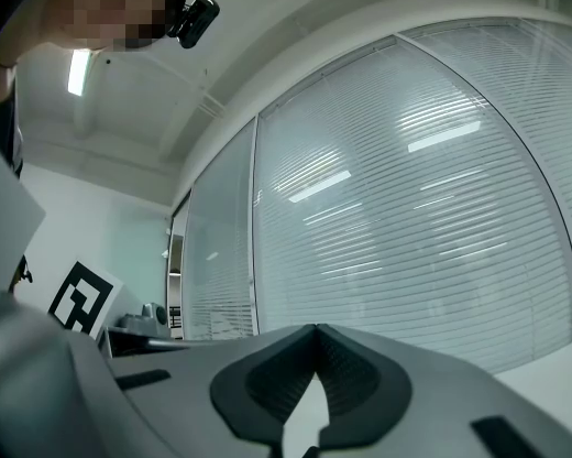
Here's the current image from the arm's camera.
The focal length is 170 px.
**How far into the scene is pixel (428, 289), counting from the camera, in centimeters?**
30.8 cm, roughly.

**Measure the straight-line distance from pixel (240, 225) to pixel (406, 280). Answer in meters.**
Just about 0.771 m.

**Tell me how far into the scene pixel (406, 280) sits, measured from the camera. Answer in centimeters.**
Somewhere near 35.1 cm.

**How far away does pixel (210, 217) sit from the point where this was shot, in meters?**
That's 1.147 m.

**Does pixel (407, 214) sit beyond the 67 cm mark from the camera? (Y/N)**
N

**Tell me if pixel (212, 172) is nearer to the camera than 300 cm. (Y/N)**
Y

